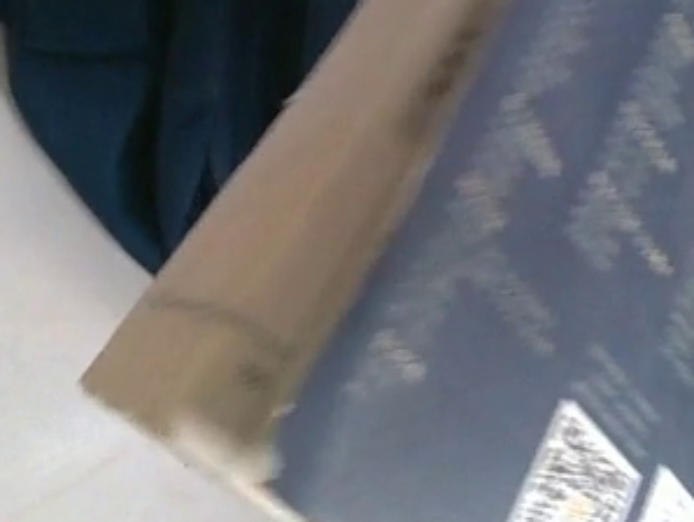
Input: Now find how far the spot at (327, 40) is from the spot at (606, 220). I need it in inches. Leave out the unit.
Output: 7.7
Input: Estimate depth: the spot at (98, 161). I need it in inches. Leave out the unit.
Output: 12.0
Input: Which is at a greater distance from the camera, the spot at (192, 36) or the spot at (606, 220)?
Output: spot at (192, 36)
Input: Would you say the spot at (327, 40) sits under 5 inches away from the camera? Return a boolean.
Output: False
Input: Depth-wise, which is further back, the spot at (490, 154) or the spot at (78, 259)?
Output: spot at (78, 259)
